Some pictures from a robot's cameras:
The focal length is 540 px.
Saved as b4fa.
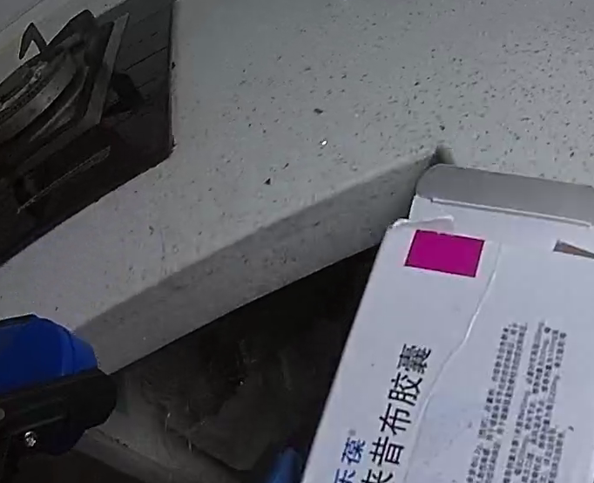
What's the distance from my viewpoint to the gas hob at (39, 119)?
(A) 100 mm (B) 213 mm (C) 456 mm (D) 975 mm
(C)
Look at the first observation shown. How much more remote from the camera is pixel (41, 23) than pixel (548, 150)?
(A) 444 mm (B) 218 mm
(A)
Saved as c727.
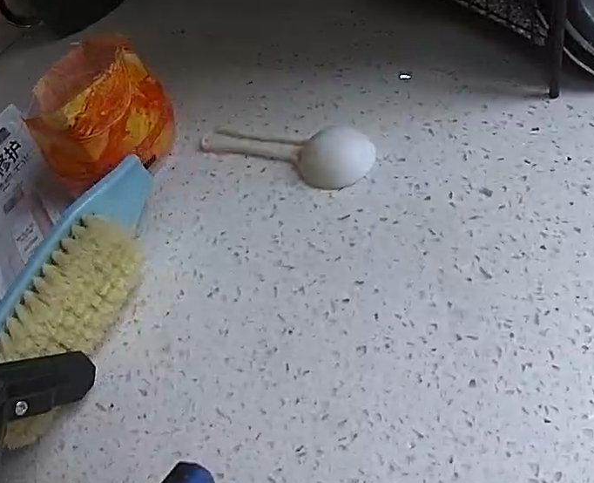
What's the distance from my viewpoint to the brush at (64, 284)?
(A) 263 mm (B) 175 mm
(B)
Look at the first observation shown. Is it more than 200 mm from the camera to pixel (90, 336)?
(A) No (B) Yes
(B)
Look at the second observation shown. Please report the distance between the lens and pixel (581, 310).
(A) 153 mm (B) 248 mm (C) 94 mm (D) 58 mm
(A)
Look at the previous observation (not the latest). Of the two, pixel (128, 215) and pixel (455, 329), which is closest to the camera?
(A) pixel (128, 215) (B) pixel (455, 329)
(B)
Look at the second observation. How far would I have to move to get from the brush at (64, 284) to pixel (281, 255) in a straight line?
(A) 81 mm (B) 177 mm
(A)
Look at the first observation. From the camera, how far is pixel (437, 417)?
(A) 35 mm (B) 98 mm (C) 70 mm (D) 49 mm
(B)
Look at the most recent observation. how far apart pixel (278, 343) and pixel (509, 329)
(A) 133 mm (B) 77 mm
(B)
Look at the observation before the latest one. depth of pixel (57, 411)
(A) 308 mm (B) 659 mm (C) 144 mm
(C)
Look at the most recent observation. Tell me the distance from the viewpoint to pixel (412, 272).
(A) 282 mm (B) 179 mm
(B)
